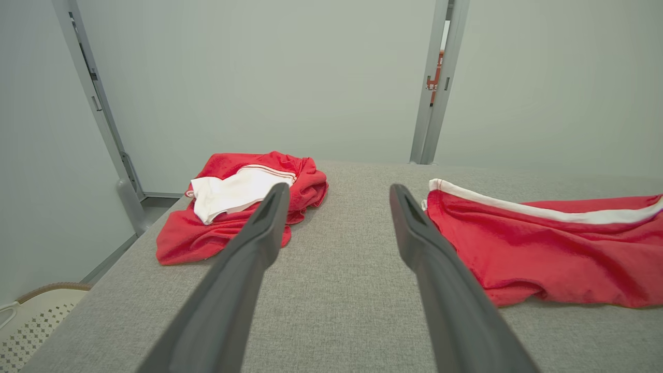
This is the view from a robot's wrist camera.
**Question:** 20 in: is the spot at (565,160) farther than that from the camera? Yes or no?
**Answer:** Yes

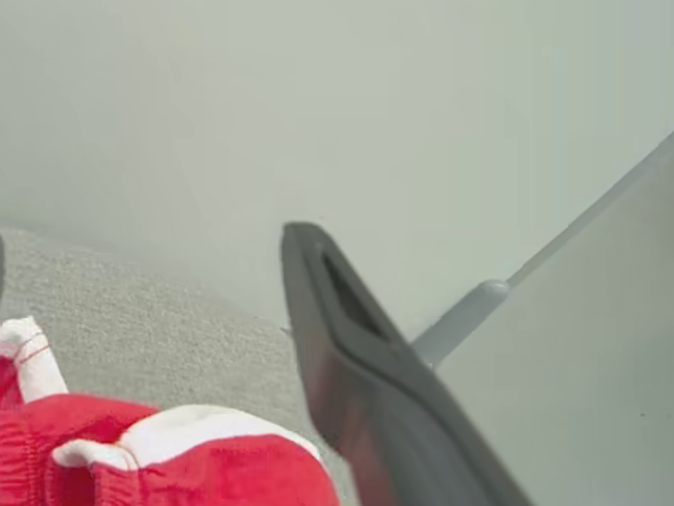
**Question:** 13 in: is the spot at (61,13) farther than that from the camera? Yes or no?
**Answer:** Yes

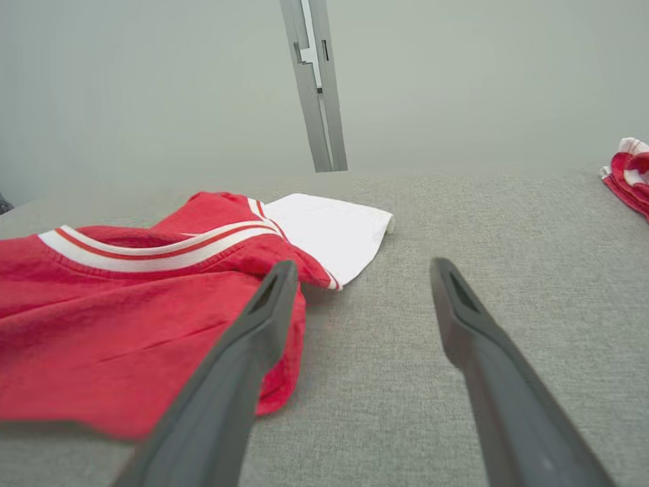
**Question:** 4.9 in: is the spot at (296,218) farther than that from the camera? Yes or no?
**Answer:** Yes

